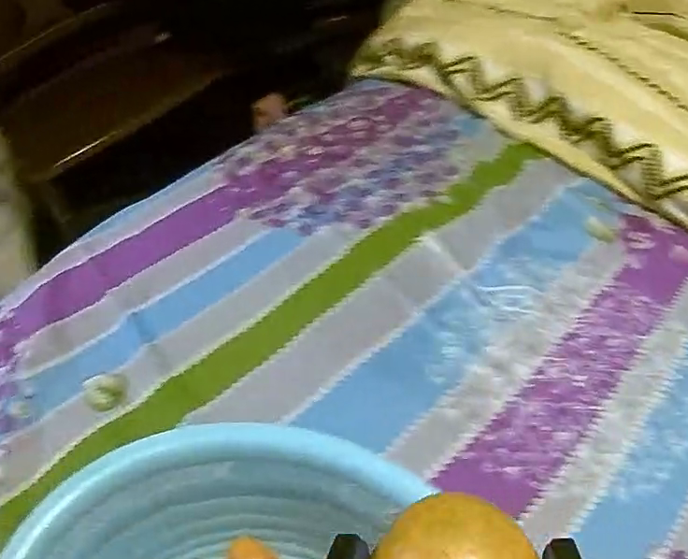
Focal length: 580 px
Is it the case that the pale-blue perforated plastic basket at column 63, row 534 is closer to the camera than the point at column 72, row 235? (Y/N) Y
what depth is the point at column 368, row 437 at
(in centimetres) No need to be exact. 45 centimetres.
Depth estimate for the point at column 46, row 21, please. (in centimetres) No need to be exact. 107 centimetres.
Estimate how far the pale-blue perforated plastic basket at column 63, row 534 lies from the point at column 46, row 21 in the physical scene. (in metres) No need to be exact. ~1.17 metres
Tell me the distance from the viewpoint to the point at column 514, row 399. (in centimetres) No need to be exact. 49 centimetres from the camera.
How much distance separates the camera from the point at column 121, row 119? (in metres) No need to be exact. Roughly 0.97 metres.
